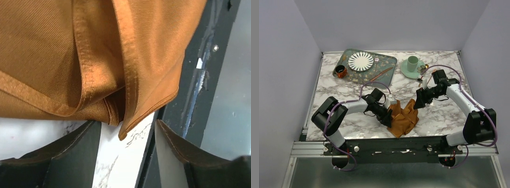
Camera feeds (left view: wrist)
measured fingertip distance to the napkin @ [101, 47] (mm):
64
